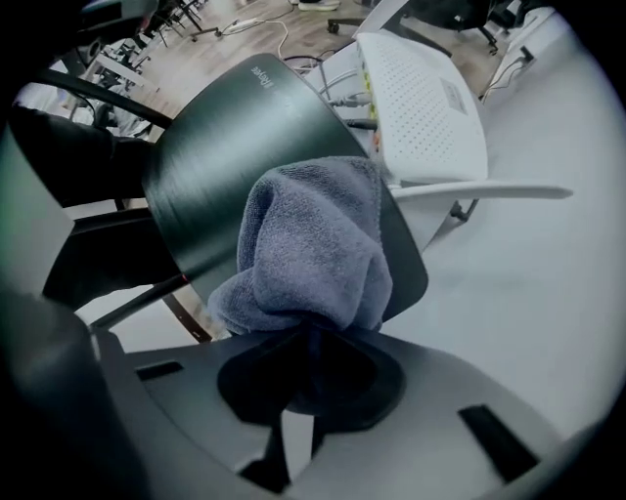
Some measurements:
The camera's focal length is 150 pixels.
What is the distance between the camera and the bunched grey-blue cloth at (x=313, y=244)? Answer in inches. 3.5 inches.
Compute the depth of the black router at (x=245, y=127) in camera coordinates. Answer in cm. 7.7 centimetres.
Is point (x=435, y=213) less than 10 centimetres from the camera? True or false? False.
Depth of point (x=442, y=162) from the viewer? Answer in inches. 3.4 inches.
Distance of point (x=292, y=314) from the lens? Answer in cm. 9.0 centimetres.
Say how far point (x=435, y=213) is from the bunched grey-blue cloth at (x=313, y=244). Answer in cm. 13.1 centimetres.
